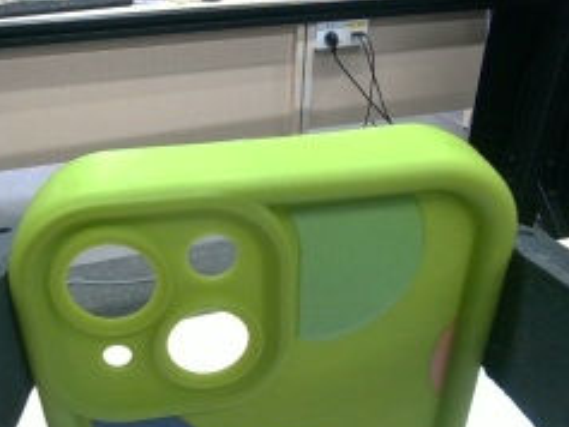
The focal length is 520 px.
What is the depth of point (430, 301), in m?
0.08
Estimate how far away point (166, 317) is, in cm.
8.2
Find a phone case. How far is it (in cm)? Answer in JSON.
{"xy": [274, 380], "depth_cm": 8.7}
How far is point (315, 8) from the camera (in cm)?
106.8
